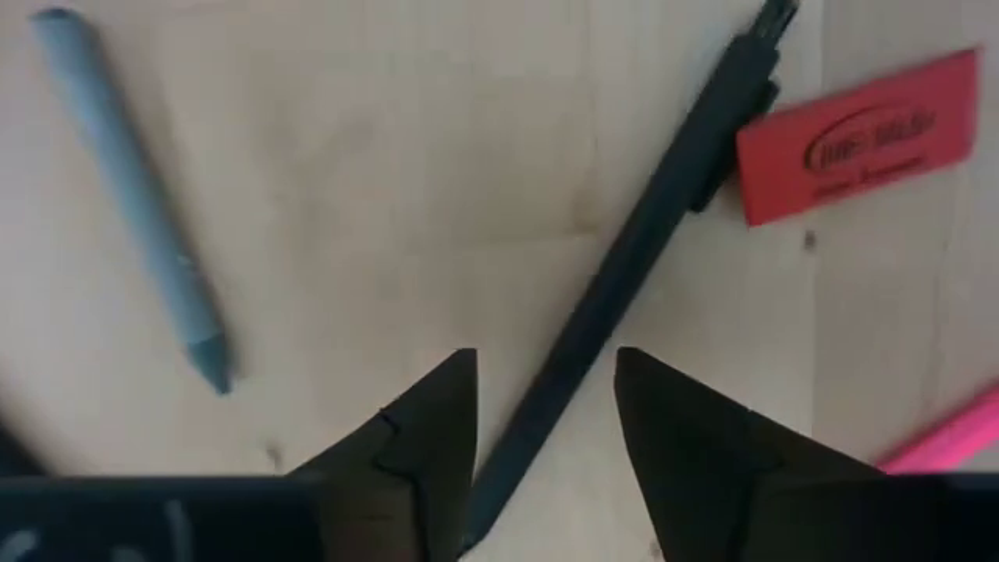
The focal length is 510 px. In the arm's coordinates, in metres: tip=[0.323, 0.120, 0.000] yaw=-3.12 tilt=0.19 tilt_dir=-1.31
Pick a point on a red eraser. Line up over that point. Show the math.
Red eraser: pixel (859, 139)
Spot straight below the gripper: (549, 364)
Gap right in the image ≈ 0.061 m
Gap up in the image ≈ 0.049 m
Image right, in the arm's axes = (cos(yaw), sin(yaw)) = (cos(-3.12), sin(-3.12)) = (-1.000, -0.022)
Image up, in the arm's axes = (-sin(yaw), cos(yaw)) = (0.022, -1.000)
Move = gap right × image right + gap up × image up = 0.061 × (-1.000, -0.022) + 0.049 × (0.022, -1.000) = (-0.060, -0.050) m
New position = tip + move = (0.323, 0.120) + (-0.060, -0.050) = (0.263, 0.070) m
Distance to move = √((-0.060)² + (-0.050)²) = 0.078 m
Lined up before the move (within 0.02 m)? 0.078 ≥ 0.02, so no
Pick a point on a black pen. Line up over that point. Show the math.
Black pen: pixel (631, 266)
Spot straight below the gripper: (549, 364)
Gap right in the image ≈ 0.017 m
Gap up in the image ≈ 0.023 m
Image right, in the arm's axes = (cos(yaw), sin(yaw)) = (cos(-3.12), sin(-3.12)) = (-1.000, -0.022)
Image up, in the arm's axes = (-sin(yaw), cos(yaw)) = (0.022, -1.000)
Move = gap right × image right + gap up × image up = 0.017 × (-1.000, -0.022) + 0.023 × (0.022, -1.000) = (-0.016, -0.023) m
New position = tip + move = (0.323, 0.120) + (-0.016, -0.023) = (0.307, 0.097) m
Distance to move = √((-0.016)² + (-0.023)²) = 0.028 m
Lined up before the move (within 0.02 m)? 0.028 ≥ 0.02, so no
